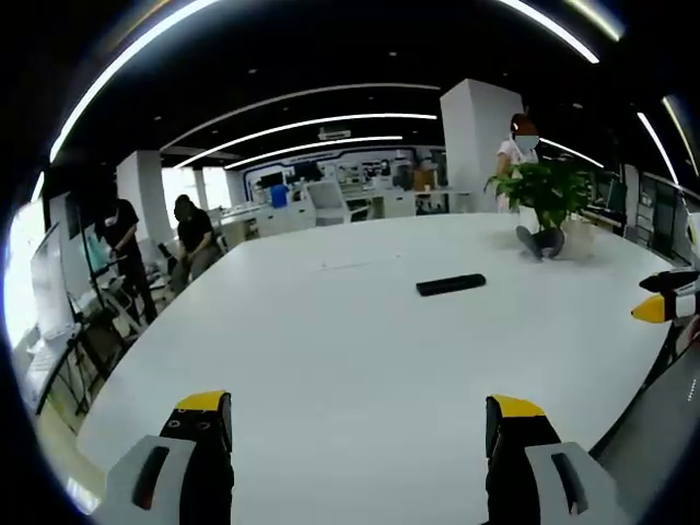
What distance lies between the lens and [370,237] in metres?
0.84

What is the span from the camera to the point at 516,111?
6.475ft

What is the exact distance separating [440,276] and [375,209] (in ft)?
7.72

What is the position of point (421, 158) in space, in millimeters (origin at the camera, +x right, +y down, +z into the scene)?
(1472, -3041, 5000)

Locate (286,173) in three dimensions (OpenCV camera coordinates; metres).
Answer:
(-1.756, -2.497, 4.737)

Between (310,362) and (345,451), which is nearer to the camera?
(345,451)

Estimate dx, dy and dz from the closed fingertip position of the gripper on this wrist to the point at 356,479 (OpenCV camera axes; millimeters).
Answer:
(-3, 125, 24)

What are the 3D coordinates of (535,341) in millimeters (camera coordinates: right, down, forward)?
(256, 89, 263)

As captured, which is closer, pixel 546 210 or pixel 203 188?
pixel 546 210

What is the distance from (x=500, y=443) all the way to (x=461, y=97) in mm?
3571

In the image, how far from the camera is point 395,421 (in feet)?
0.67

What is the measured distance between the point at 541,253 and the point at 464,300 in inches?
14.17

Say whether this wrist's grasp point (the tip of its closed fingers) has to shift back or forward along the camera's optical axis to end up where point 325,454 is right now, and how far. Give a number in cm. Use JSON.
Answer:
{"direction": "forward", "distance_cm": 5.1}

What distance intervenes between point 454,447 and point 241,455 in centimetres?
21.5

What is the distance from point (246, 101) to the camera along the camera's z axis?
2311 millimetres

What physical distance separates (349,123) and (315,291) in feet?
18.46

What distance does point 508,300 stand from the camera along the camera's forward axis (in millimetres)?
370

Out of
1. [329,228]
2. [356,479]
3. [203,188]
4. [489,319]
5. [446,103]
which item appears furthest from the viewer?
[203,188]

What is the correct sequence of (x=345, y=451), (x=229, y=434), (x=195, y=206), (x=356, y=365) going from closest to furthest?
(x=229, y=434), (x=345, y=451), (x=356, y=365), (x=195, y=206)

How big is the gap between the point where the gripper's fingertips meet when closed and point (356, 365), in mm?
174

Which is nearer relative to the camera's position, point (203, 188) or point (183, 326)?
point (183, 326)

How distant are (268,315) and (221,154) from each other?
6018 millimetres

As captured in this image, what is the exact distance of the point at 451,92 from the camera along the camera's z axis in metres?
2.34

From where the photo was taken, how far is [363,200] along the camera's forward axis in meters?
2.73

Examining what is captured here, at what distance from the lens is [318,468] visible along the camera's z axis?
6.30 inches

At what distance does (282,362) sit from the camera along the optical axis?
0.992 ft

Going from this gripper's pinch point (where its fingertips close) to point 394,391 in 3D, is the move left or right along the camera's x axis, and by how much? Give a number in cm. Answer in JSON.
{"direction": "right", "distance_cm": 4.0}
